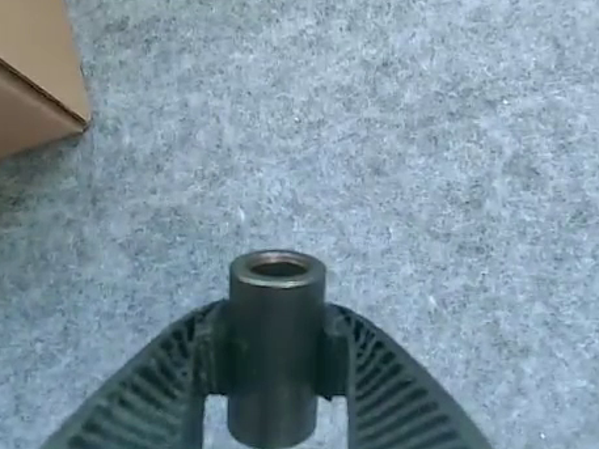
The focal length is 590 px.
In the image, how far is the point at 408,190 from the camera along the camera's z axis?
178 millimetres

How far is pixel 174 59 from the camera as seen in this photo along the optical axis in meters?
0.199

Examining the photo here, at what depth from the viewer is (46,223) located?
0.206 meters

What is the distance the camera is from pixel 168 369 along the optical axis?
106 mm

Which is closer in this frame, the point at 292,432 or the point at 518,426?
the point at 292,432

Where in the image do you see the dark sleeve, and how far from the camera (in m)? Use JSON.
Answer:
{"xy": [277, 289], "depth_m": 0.115}

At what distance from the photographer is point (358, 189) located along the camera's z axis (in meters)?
0.181

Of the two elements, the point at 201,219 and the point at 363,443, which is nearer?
the point at 363,443

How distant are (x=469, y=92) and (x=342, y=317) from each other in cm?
9.0

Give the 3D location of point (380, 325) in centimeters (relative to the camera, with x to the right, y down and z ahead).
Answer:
(2.4, 3.0, 17.3)

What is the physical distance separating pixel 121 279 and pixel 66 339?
2.6cm

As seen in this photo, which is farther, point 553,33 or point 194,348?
point 553,33

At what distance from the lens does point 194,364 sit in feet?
0.359

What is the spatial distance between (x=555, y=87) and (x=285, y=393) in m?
0.120

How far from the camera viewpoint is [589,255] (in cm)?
16.2

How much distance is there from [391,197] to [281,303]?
74mm

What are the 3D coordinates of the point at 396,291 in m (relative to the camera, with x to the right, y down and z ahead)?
(0.029, 0.020, 0.175)

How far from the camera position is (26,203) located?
0.206 m
